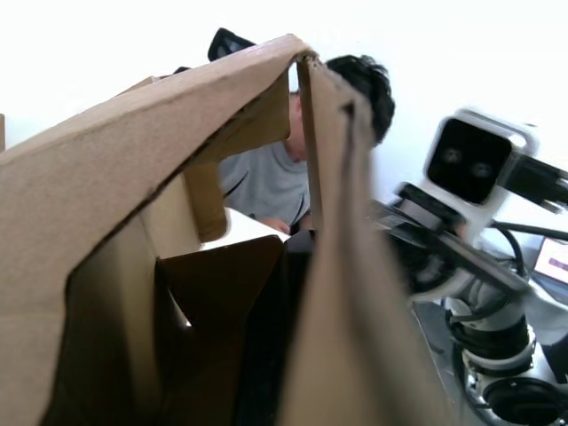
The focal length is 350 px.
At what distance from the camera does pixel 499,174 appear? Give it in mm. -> It's roughly 179 millimeters from the lens.
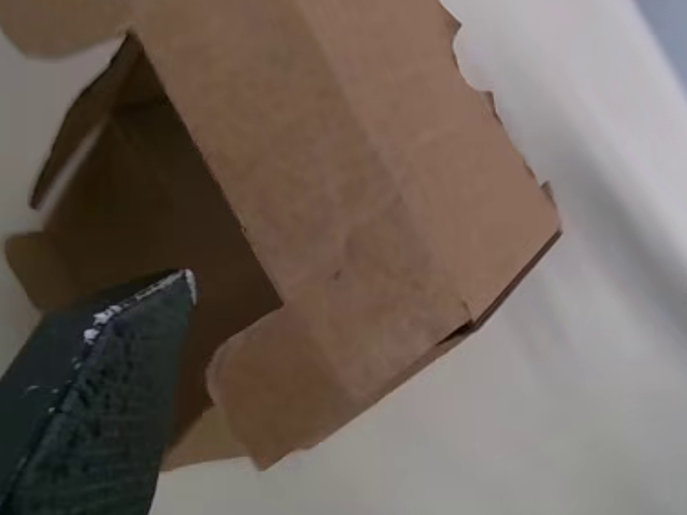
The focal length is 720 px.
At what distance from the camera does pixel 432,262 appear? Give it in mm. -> It's roughly 123 millimeters from the lens.
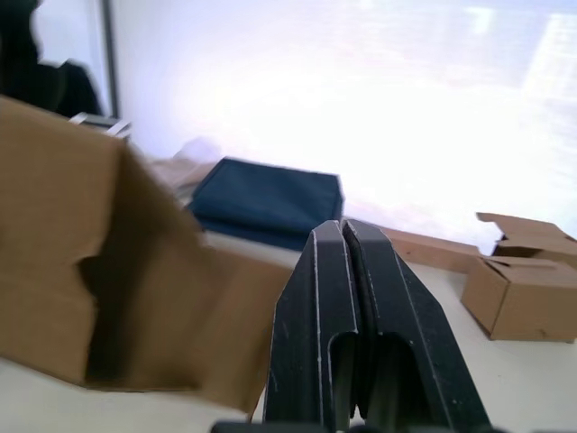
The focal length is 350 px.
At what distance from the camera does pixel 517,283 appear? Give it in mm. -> It's roughly 402 millimeters from the lens.
